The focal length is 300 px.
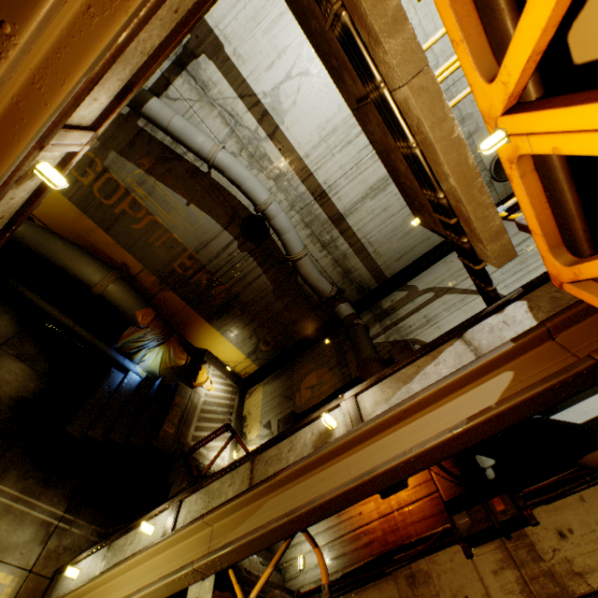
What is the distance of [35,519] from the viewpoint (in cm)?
527

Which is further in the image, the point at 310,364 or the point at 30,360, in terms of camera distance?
the point at 310,364

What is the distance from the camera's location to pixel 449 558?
402cm

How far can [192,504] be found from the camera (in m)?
4.11

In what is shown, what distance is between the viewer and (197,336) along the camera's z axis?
33.0 ft

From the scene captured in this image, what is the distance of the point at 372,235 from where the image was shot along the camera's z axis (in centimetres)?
881

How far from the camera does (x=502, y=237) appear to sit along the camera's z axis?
2.95 m

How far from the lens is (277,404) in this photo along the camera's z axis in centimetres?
891

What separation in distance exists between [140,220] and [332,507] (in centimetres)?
831

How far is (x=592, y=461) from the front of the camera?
350cm

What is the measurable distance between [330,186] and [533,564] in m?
7.94

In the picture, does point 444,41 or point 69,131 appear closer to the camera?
point 69,131

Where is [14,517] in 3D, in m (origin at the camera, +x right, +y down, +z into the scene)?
(-4.84, 3.71, 5.08)

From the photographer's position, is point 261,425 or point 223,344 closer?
point 261,425

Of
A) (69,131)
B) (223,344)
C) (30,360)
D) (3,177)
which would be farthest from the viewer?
(223,344)

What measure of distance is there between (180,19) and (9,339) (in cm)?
784

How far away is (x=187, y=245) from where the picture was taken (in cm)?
863

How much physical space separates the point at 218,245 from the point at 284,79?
4427 millimetres

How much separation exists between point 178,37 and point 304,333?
879cm

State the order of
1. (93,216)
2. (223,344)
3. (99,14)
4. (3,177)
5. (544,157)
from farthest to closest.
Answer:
(223,344) > (93,216) > (3,177) > (544,157) > (99,14)

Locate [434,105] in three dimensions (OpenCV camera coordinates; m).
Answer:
(1.10, -1.56, 2.41)

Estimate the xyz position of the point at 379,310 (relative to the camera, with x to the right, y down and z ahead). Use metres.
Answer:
(2.42, 0.35, 8.94)

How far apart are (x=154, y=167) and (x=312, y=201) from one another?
4.18 m
